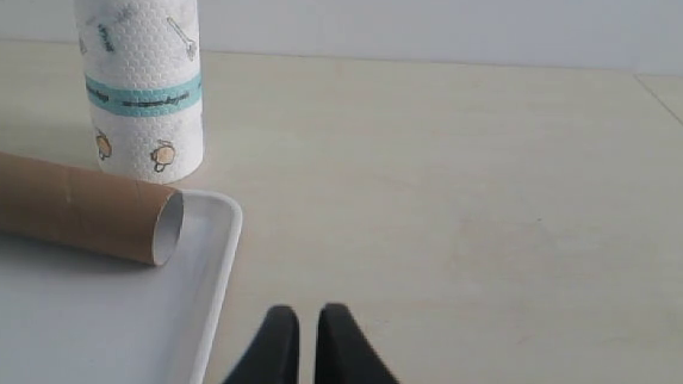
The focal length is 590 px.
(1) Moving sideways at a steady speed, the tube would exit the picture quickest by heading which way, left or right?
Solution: Left.
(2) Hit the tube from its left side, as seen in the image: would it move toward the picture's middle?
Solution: Yes.
